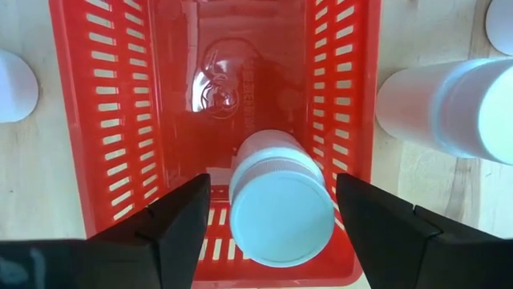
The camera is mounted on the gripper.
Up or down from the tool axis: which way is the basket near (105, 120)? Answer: up
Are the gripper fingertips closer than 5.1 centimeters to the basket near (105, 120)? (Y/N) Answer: N
